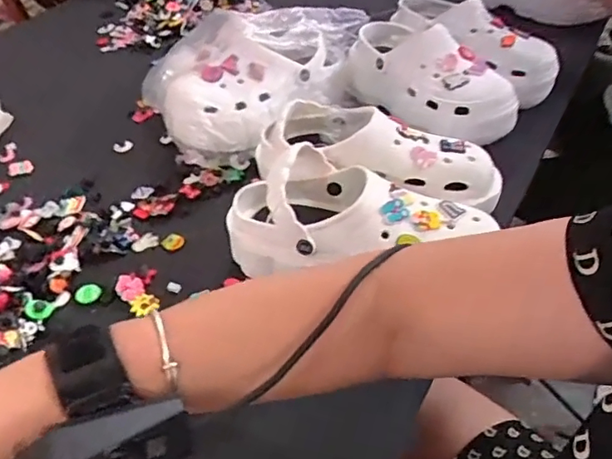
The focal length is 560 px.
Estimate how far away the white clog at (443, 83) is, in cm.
74.1
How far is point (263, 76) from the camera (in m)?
0.735
